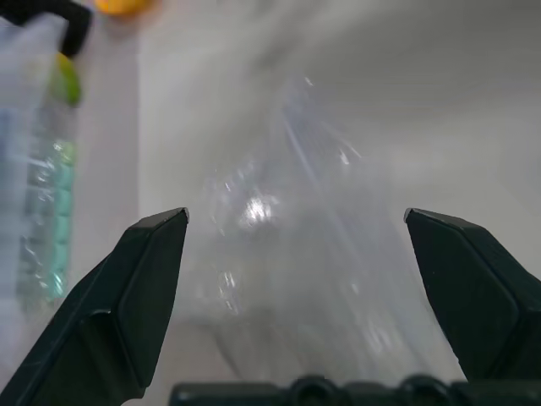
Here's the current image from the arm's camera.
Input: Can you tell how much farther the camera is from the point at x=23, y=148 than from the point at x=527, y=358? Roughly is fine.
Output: About 33 cm.
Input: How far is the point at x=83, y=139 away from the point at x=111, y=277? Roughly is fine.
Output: About 43 cm.
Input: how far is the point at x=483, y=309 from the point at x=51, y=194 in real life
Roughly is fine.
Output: About 45 cm.
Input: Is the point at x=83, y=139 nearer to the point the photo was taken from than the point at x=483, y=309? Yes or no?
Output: No.
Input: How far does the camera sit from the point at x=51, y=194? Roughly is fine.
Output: About 40 cm.
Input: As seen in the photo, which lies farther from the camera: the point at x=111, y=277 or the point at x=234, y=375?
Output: The point at x=234, y=375.
